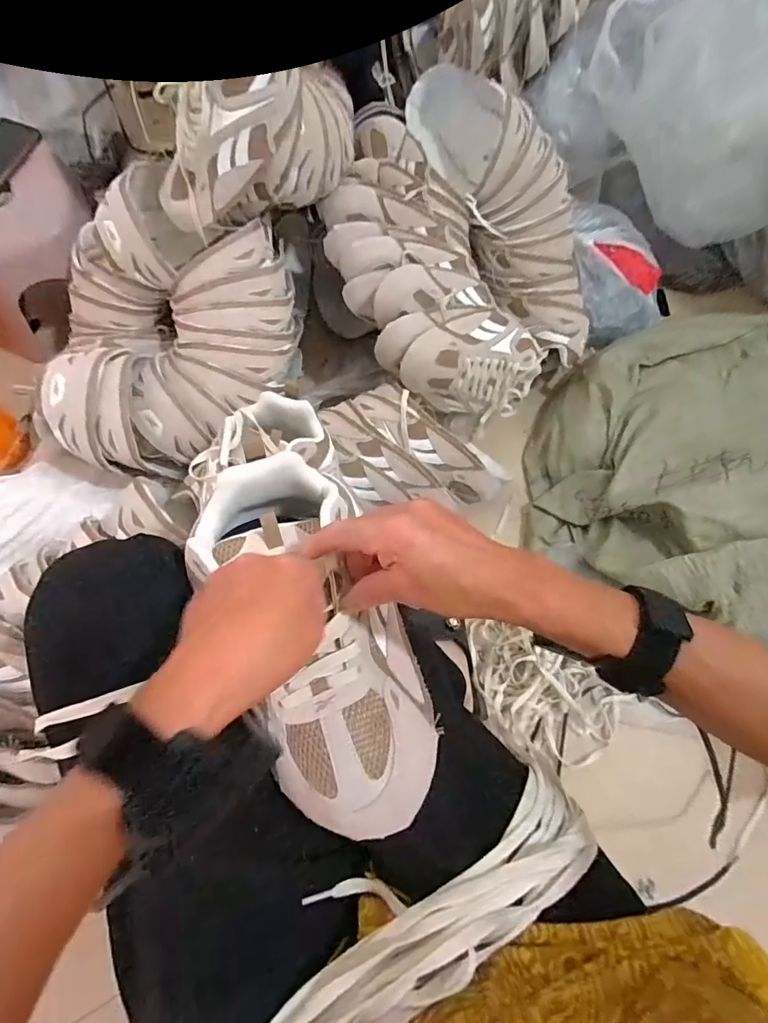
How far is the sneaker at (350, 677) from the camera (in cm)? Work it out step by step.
Opposite edges: (240, 464), (400, 832)
Actual size across the line of sight ≈ 26.7 cm
Size in the image = √((400 − 240)² + (832 − 464)²) = 401 px
Focal length ≈ 480 px
Distance = focal length × actual size ÷ size in the image = 480 × 26.7 ÷ 401 = 32.0 cm
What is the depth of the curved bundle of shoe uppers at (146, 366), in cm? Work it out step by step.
Opposite edges: (166, 160), (92, 466)
Actual size across the line of sight ≈ 43.2 cm
Size in the image = √((166 − 92)² + (466 − 160)²) = 315 px
Distance = focal length × actual size ÷ size in the image = 480 × 43.2 ÷ 315 = 65.8 cm
